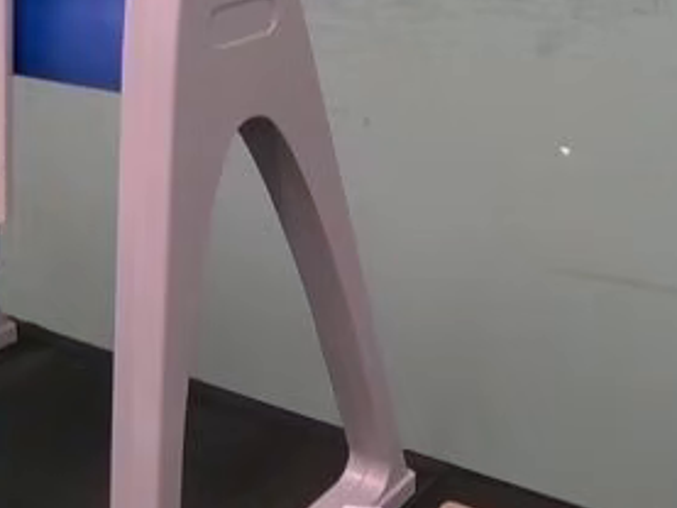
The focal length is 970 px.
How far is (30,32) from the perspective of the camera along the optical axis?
0.991ft

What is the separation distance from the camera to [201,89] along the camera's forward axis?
0.885ft

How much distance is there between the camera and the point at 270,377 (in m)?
0.869

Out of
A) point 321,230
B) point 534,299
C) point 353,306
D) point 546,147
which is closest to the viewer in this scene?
point 321,230

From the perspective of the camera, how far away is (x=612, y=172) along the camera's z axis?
2.087 ft

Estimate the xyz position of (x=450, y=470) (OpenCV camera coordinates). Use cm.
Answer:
(5.2, 10.1, 44.1)

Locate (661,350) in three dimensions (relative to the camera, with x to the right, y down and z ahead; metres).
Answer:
(0.222, 0.067, 0.662)

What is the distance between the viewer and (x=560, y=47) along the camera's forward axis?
0.626 meters

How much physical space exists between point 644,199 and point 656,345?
4.18 inches

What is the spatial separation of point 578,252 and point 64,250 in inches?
20.65

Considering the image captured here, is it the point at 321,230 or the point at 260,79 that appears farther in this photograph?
the point at 321,230

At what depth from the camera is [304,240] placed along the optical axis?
1.119 ft

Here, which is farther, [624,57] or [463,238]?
[463,238]

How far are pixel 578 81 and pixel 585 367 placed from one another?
0.207 m

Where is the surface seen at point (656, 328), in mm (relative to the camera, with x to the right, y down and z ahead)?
(218, 52, 659)

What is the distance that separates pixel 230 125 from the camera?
0.283 meters

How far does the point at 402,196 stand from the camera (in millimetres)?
733

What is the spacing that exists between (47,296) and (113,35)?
76.9 centimetres

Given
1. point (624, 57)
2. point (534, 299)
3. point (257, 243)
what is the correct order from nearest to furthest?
1. point (624, 57)
2. point (534, 299)
3. point (257, 243)

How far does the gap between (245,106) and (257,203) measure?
510 millimetres

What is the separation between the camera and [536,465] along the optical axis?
0.757 meters

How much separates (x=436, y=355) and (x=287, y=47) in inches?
19.86
